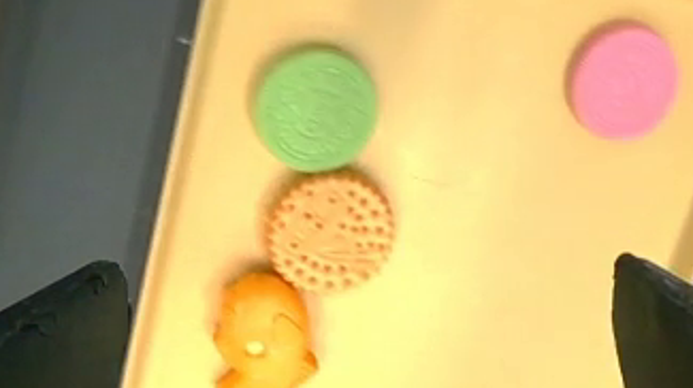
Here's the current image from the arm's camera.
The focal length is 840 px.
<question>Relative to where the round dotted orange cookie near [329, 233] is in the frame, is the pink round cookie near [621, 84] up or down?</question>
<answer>Up.</answer>
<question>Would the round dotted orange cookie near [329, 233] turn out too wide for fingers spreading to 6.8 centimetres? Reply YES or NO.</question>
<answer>NO.</answer>
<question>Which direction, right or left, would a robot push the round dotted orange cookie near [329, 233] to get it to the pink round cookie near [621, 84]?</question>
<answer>Right.</answer>
